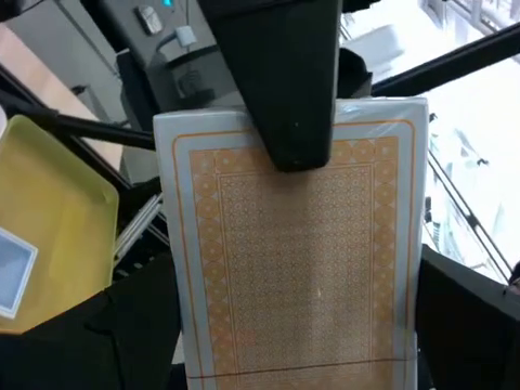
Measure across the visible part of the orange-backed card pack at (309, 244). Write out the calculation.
Real span ≈ 6.2 cm
Endpoints: (171, 244), (419, 244)
Span in pixels = 419 - 171 = 248 px
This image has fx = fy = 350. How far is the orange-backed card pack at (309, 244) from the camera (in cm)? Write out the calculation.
Distance = focal length · real span / span in pixels = 350 · 6.2 / 248 = 8.8 cm
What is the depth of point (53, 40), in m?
1.93
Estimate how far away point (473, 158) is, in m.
3.47
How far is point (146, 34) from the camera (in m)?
0.94
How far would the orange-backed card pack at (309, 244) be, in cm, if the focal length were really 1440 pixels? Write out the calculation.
Distance = focal length · real span / span in pixels = 1440 · 6.2 / 248 = 36.0 cm
